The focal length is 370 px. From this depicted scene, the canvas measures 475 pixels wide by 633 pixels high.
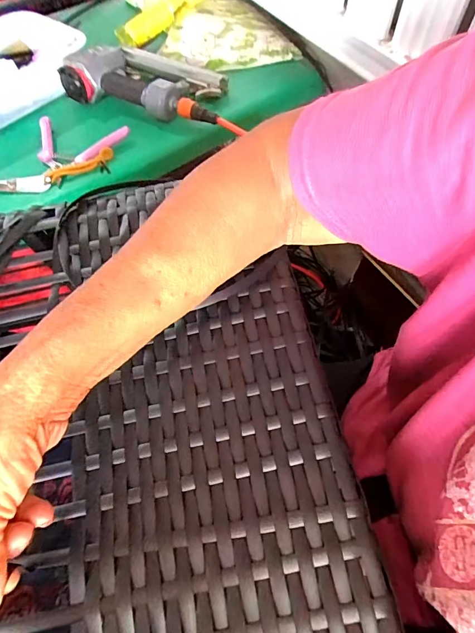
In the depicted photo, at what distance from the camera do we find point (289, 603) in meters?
0.21

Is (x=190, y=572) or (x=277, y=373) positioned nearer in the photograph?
(x=190, y=572)

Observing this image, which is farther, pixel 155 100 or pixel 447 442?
pixel 155 100

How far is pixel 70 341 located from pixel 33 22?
753 mm

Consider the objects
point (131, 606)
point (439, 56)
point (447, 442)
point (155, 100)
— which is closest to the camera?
point (439, 56)

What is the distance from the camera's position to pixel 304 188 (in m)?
0.24

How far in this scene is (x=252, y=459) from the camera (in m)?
0.24

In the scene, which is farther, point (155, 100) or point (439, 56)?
point (155, 100)

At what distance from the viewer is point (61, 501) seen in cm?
24.4

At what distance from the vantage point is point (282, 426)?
252 mm

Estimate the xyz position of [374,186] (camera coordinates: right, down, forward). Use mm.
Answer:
(75, -71, 204)

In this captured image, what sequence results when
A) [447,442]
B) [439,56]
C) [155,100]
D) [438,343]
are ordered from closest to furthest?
[439,56]
[447,442]
[438,343]
[155,100]

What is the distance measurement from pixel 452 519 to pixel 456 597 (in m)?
0.04

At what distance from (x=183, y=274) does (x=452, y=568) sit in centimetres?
22.0

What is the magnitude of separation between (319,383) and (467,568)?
125mm

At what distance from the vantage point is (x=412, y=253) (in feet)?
0.82

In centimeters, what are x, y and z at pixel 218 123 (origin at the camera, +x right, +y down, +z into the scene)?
(-2.9, -28.7, 55.9)

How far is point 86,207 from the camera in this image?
0.34 metres

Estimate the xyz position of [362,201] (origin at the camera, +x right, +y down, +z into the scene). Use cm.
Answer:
(7.2, -6.7, 21.8)

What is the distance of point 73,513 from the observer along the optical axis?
0.24 m

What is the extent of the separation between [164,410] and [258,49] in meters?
0.67

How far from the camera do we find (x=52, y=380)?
0.18 meters

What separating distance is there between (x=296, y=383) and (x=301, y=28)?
0.73m
